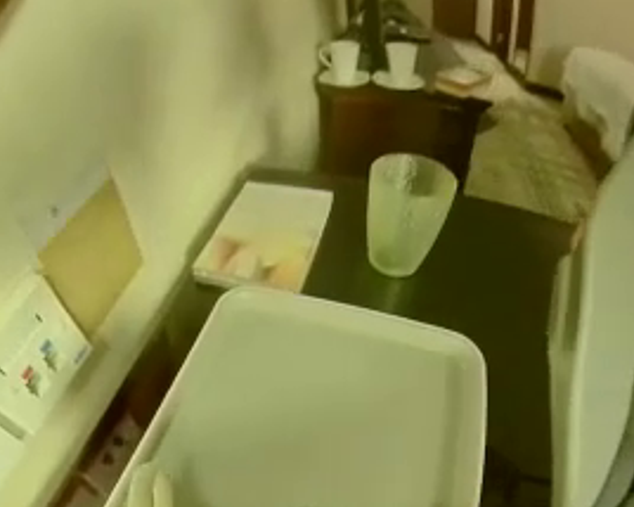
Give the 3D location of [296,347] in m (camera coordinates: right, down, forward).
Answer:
(-0.014, 0.077, 0.306)

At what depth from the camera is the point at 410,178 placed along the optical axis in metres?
0.393

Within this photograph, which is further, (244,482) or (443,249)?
(443,249)

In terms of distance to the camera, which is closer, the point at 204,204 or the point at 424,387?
the point at 424,387

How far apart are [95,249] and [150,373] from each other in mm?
127

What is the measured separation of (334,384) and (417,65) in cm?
107.6

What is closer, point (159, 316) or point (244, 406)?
point (244, 406)

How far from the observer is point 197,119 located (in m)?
0.396

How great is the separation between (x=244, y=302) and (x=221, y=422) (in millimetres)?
118

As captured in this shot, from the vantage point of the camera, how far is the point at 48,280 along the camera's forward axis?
19.3cm

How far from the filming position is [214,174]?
1.485 ft

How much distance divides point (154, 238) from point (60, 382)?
0.561 ft

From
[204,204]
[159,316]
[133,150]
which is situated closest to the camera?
[133,150]

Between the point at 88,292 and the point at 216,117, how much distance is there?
11.65 inches

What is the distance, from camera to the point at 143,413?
0.263 m

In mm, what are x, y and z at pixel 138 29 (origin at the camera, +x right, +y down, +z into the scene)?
(-131, -204, 276)

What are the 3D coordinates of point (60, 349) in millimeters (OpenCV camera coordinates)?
(-175, 63, 200)

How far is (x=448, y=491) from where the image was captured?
0.235 m

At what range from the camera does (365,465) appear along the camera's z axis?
0.784 feet

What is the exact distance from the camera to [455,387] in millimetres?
298

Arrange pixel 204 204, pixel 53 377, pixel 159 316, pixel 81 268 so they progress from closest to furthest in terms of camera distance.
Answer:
pixel 53 377 < pixel 81 268 < pixel 159 316 < pixel 204 204

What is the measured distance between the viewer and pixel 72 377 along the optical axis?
213mm

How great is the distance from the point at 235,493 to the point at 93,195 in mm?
242
